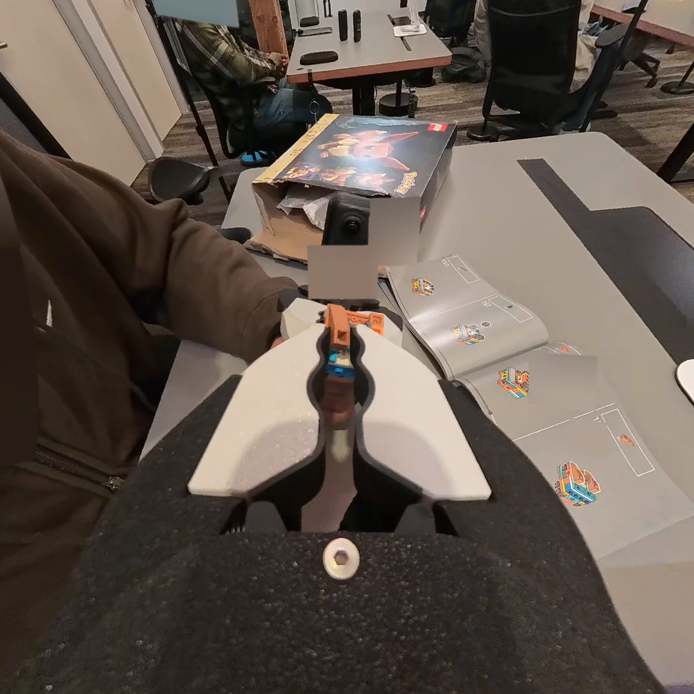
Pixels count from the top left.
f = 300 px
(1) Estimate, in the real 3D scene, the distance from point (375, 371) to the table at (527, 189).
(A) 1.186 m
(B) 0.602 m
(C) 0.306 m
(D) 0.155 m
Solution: B
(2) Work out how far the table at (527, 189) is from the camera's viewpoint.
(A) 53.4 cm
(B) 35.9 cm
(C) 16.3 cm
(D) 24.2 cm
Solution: A
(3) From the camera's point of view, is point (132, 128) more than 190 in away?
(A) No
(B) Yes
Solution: A
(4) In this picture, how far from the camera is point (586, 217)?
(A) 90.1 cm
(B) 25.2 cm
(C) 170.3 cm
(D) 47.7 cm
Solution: D
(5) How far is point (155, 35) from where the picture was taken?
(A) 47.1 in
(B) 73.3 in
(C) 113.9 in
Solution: C
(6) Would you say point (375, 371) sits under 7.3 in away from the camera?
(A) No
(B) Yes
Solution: B
